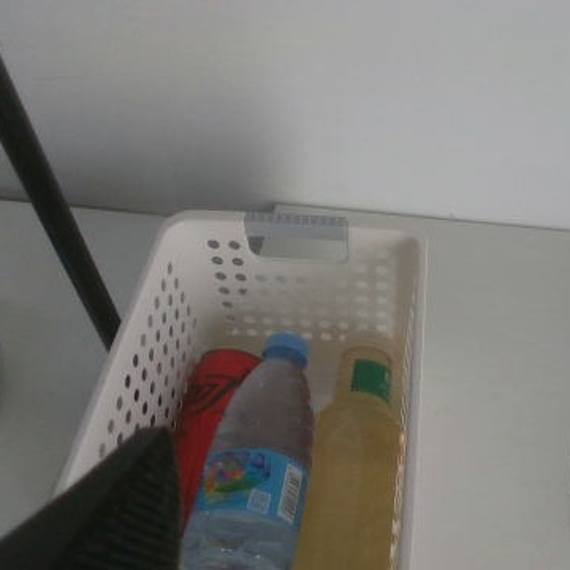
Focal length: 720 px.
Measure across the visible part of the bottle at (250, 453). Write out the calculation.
Actual size ≈ 5.5 cm
Edges: (211, 446), (309, 465)
Size in pixels = √((309 − 211)² + (465 − 446)²) = 100 px
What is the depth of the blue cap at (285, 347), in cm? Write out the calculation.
Actual size ≈ 2.8 cm
Edges: (266, 343), (308, 353)
Size in pixels = √((308 − 266)² + (353 − 343)²) = 43 px
Depth = focal length × actual size ÷ size in pixels = 720 × 2.8 ÷ 43 = 46.9 cm
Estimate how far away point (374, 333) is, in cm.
55.1
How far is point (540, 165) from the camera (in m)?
0.61
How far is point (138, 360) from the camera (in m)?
0.42
